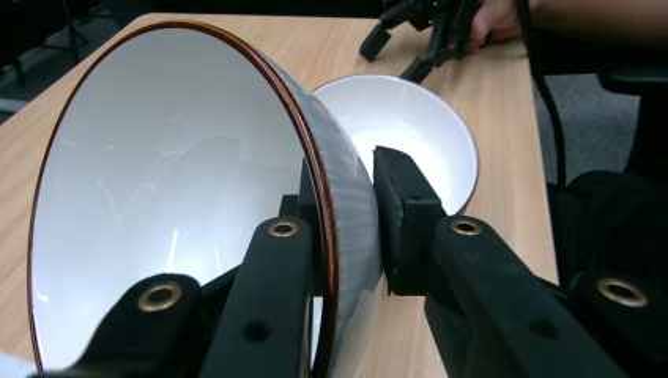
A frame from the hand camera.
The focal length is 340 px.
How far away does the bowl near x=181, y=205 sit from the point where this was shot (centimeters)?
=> about 17.8 centimeters
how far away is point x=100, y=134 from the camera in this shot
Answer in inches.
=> about 6.2 inches
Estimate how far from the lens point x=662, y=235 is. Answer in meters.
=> about 0.272 meters
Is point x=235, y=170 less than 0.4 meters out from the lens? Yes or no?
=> yes
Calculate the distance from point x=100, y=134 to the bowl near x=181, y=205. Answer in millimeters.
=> about 49 millimeters
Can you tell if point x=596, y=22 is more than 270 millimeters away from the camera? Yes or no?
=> yes
